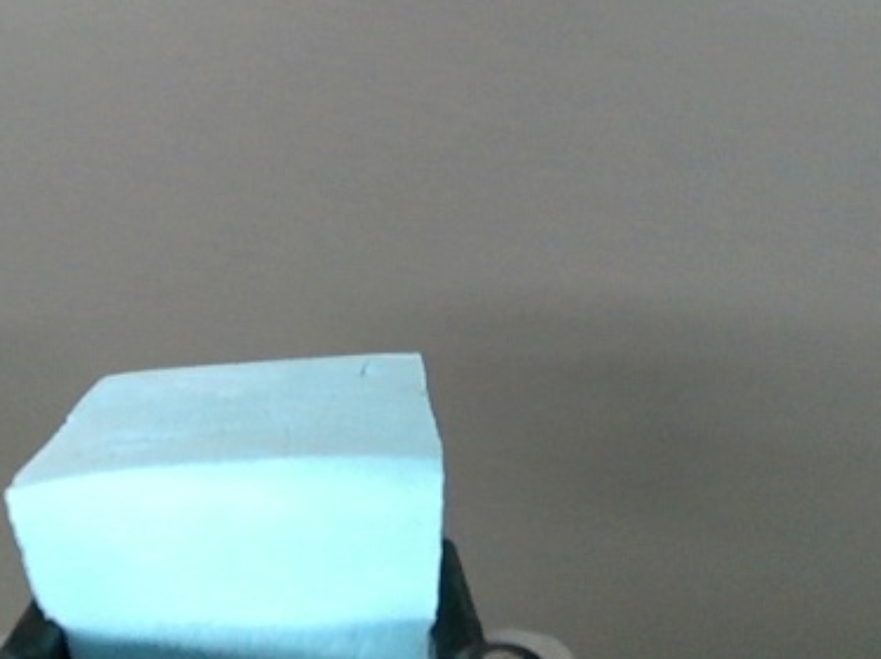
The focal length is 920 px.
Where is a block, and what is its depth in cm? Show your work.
Location: (227, 523)
Endpoints: (36, 595), (434, 595)
Span in pixels = 434 - 36 = 398 px
True span: about 5.7 cm
Depth = focal length * true span / span in pixels = 920 * 5.7 / 398 = 13.2 cm
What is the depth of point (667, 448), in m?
0.439
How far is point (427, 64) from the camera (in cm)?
40.1
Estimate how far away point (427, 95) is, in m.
0.404
